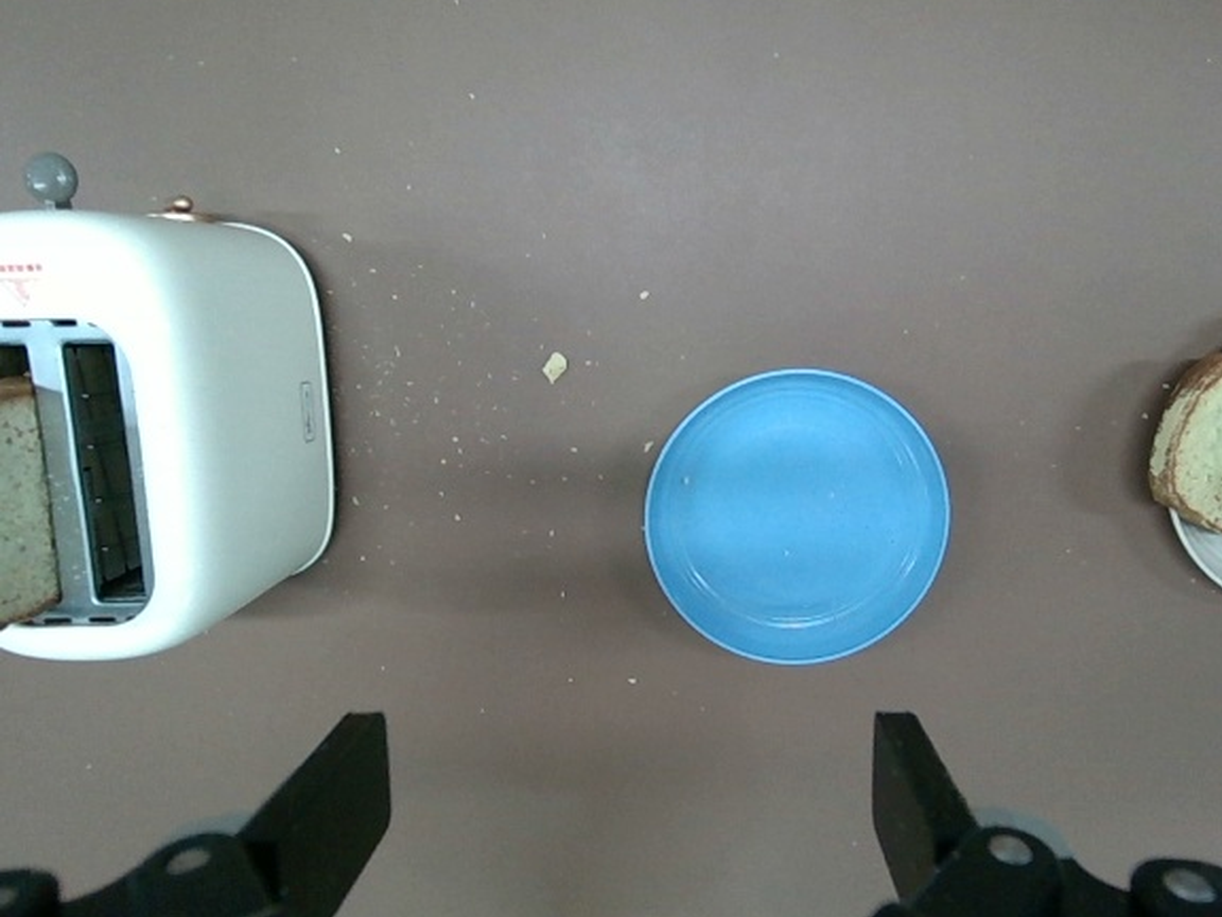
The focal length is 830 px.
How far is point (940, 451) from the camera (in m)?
0.55
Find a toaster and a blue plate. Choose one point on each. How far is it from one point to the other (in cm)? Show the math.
Toaster: pixel (166, 340), depth ≈ 38.6 cm
Blue plate: pixel (798, 489), depth ≈ 55.3 cm
Gap in the image plane ≈ 33.2 cm
Depth gap = 55.3 − 38.6 = 16.7 cm
Straight-line distance = √(gap in the image plane² + depth gap²) = √(33.2² + 16.7²) = 37.2 cm
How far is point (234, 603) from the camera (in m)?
0.44
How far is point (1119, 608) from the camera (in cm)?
57.0
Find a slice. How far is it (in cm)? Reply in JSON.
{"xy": [1203, 461], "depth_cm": 51.0}
